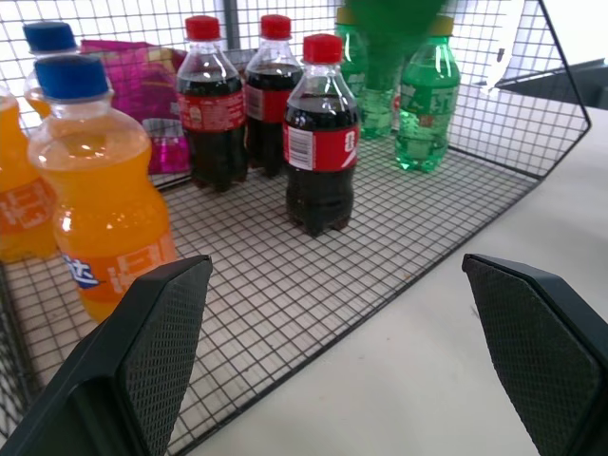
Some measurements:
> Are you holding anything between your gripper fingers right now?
No, the space between the gripper fingers is empty.
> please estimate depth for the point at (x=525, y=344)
Its depth is about 7.6 cm.
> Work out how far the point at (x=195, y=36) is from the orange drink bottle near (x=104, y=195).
It's about 19.0 cm.
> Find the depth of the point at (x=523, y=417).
I'd say 7.7 cm.
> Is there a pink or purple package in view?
Yes, a pinkish-purple package is behind the bottles on the left.
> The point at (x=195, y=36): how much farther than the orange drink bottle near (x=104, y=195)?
The point at (x=195, y=36) is farther by 12.2 cm.
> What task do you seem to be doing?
Handling or arranging drink bottles
